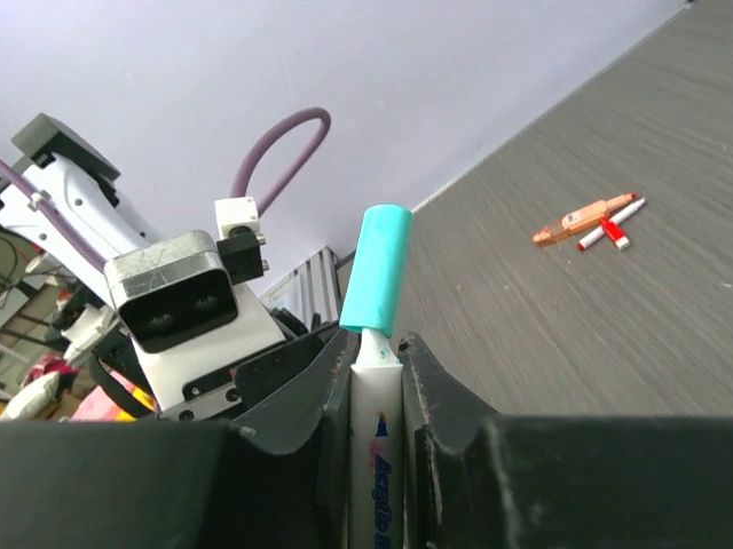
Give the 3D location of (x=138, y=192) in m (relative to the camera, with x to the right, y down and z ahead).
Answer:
(-0.364, -0.131, 0.805)

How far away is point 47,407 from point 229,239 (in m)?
3.633

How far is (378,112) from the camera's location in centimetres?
78.4

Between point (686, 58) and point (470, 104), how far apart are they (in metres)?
0.302

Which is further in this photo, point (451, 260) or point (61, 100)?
point (61, 100)

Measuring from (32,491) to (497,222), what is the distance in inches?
25.16

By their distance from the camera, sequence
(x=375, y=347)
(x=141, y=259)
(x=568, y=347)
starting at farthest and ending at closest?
(x=568, y=347)
(x=141, y=259)
(x=375, y=347)

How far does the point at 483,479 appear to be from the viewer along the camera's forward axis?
3.7cm

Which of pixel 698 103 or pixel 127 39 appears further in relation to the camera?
pixel 127 39

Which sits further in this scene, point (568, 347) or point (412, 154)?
point (412, 154)

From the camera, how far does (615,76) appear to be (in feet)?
2.233

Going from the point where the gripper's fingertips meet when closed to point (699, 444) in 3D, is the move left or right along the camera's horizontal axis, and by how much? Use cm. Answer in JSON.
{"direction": "right", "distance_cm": 1.9}

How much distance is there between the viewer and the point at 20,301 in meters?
0.820

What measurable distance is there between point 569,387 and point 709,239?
0.183m

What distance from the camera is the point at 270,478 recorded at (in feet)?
0.156

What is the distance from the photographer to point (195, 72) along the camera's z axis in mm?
719

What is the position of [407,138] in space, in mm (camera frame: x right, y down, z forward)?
(68, -222, 812)

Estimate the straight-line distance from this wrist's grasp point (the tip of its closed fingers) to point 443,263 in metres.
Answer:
0.518

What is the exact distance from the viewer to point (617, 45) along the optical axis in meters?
0.772

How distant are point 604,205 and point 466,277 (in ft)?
0.575

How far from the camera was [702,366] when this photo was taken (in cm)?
36.3

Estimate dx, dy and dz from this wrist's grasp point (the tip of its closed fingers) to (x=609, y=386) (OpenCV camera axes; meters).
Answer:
(0.199, 0.073, 0.251)

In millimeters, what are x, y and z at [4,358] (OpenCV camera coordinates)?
(-3142, 733, 4376)

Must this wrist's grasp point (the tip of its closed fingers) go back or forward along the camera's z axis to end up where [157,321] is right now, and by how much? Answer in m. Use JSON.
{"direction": "forward", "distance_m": 0.047}

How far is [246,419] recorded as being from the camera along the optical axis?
0.270 ft

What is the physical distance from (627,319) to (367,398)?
39.5 centimetres

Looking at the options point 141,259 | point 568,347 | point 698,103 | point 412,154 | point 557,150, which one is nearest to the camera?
point 141,259
